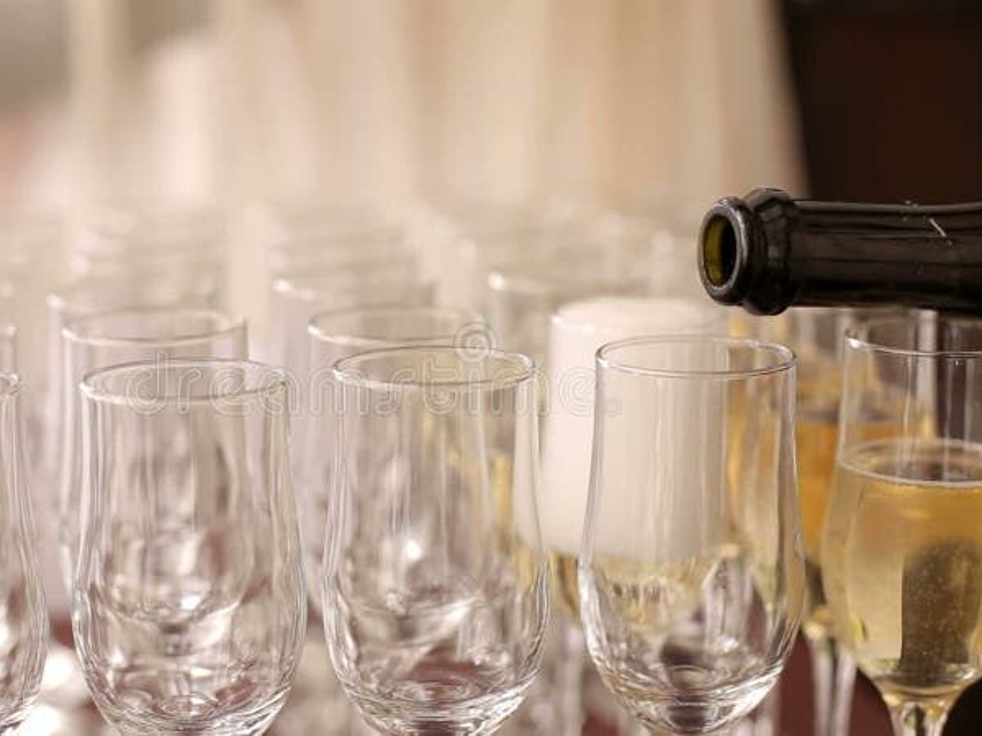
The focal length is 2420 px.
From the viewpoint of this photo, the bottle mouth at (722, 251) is 626mm away.
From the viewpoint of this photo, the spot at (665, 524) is 620mm away.
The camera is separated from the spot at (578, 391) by 702mm.
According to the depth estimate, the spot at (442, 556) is 627mm from the camera.
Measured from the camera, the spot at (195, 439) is 603mm away.
